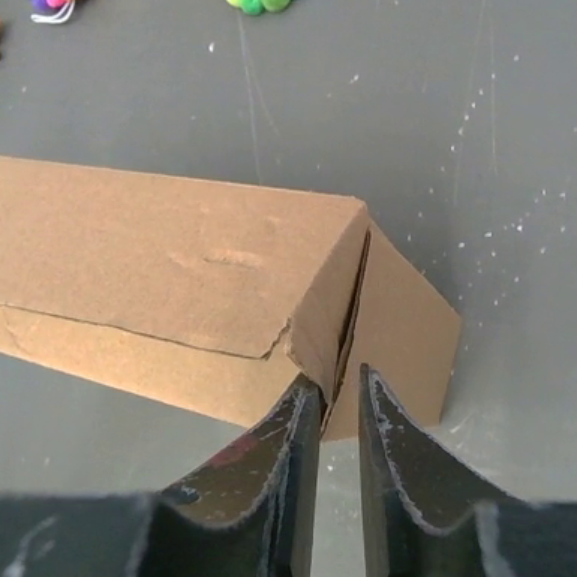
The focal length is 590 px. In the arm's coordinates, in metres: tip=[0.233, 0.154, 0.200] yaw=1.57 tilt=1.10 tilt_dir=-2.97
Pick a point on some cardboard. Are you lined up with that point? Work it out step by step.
Cardboard: pixel (173, 289)
Where the gripper would land if it went straight down: (454, 402)
Gap right in the picture ~ -0.042 m
Gap up in the picture ~ 0.023 m
Picture right, in the arm's axes = (cos(yaw), sin(yaw)) = (cos(1.57), sin(1.57)) = (0.001, 1.000)
Picture up, in the arm's axes = (-sin(yaw), cos(yaw)) = (-1.000, 0.001)
Move = gap right * picture right + gap up * picture up = -0.042 * (0.001, 1.000) + 0.023 * (-1.000, 0.001) = (-0.023, -0.042) m
Goal = tip + move = (0.233, 0.154) + (-0.023, -0.042) = (0.210, 0.112) m
Length of the move = sqrt((-0.023)**2 + (-0.042)**2) = 0.048 m
Lined up (within 0.02 m)? 0.048 >= 0.02, so no
